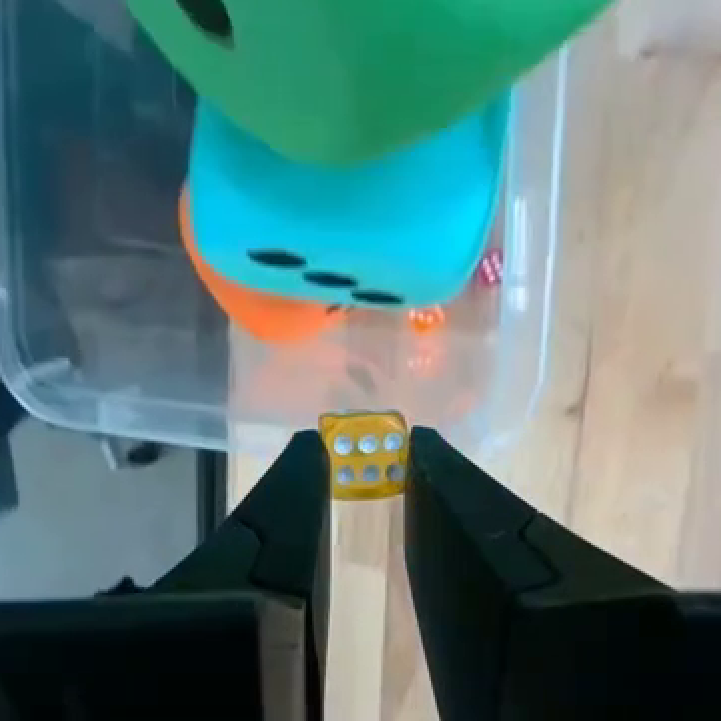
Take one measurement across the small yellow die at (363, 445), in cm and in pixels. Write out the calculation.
Physical size ≈ 1.4 cm
Opposite edges: (363, 414), (365, 500)
Size in the image = √((365 − 363)² + (500 − 414)²) = 86 px
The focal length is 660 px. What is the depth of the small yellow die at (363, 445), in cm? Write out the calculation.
Depth = focal length × physical size / size in the image = 660 × 1.4 / 86 = 10.7 cm
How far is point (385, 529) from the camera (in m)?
0.34
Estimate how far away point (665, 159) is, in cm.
27.3
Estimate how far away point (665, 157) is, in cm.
27.3
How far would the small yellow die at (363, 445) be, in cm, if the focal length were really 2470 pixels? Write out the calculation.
Depth = focal length × physical size / size in the image = 2470 × 1.4 / 86 = 40.2 cm
